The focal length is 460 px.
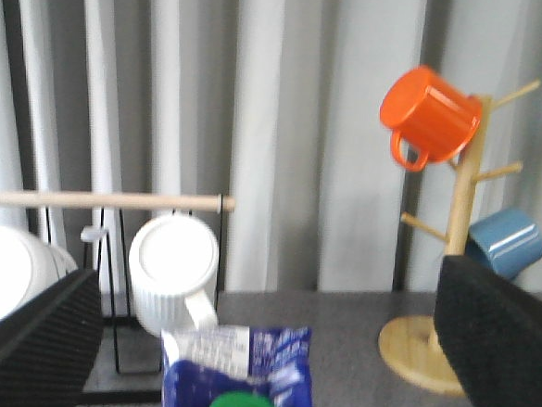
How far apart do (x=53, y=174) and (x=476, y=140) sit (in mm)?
483

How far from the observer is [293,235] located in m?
0.660

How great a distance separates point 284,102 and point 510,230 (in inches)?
11.52

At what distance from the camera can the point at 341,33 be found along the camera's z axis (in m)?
0.565

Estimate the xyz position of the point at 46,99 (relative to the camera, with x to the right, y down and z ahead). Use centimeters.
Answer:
(-26.2, -12.2, 53.8)

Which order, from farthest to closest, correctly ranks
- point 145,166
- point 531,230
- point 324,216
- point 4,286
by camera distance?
1. point 324,216
2. point 145,166
3. point 531,230
4. point 4,286

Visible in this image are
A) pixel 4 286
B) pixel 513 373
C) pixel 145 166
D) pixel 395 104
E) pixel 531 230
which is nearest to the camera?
pixel 513 373

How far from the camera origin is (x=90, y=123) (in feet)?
1.834

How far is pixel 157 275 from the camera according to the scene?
38.1 centimetres

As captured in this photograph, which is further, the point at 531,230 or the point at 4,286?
the point at 531,230

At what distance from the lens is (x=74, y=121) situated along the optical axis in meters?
0.571

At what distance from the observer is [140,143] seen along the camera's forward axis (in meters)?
0.589

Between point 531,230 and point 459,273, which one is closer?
point 459,273

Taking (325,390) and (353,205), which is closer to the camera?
(325,390)

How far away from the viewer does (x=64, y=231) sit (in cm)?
58.3

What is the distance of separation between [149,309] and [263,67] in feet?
1.007

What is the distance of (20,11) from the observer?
19.89 inches

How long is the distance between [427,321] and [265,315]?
20.1 cm

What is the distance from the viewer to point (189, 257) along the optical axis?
1.285ft

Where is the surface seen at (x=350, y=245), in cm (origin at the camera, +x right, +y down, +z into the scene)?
(11.1, 5.8, 63.9)

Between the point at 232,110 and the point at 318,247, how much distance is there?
22.9cm

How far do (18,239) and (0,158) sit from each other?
0.751 ft

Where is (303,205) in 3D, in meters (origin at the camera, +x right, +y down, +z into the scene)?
(0.046, 0.003, 0.645)
